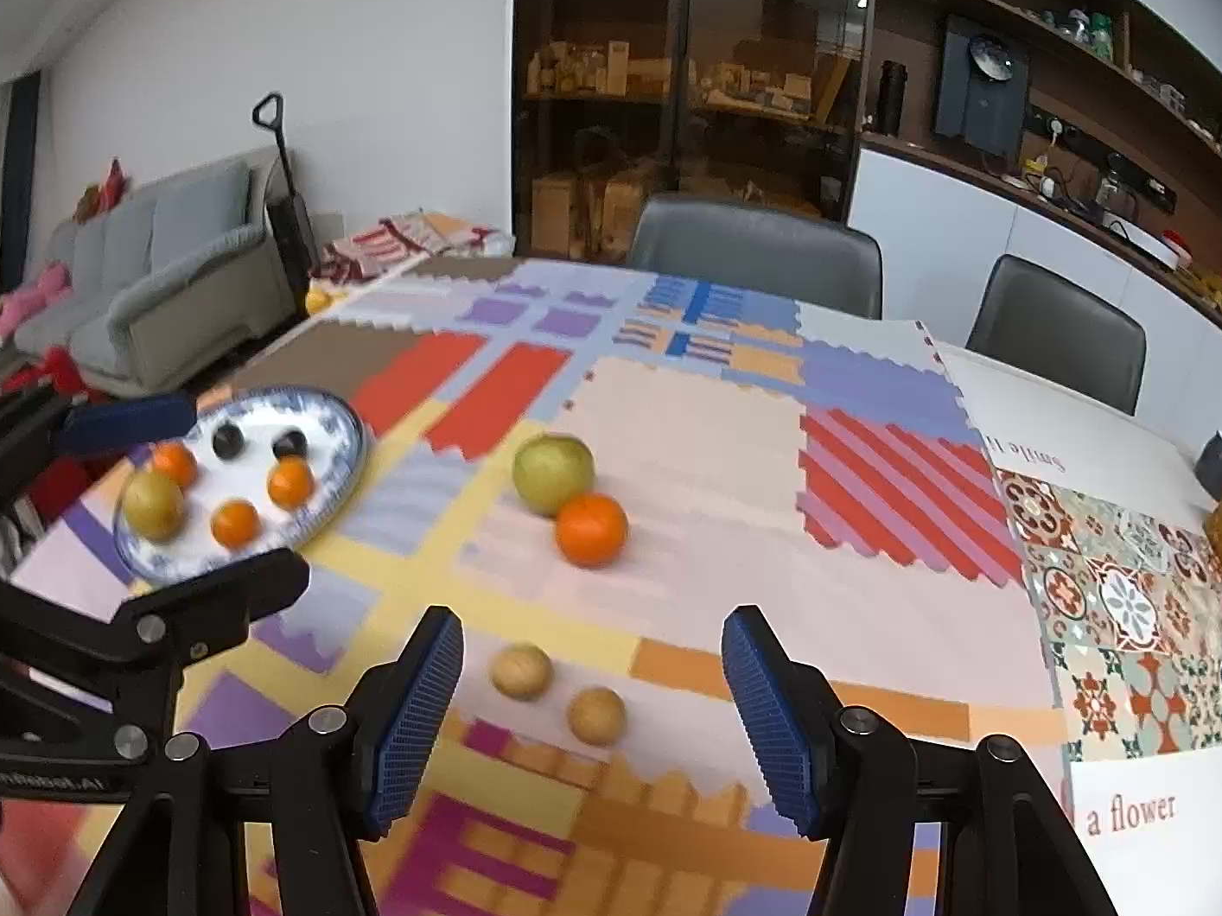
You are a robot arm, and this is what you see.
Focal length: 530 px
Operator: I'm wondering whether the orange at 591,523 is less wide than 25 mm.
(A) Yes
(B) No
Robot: B
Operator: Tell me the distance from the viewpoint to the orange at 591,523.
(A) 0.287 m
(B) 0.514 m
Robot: A
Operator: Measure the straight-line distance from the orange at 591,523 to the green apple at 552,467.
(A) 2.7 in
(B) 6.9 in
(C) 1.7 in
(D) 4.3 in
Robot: C
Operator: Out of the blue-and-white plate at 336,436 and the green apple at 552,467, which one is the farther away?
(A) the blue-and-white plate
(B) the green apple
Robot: A
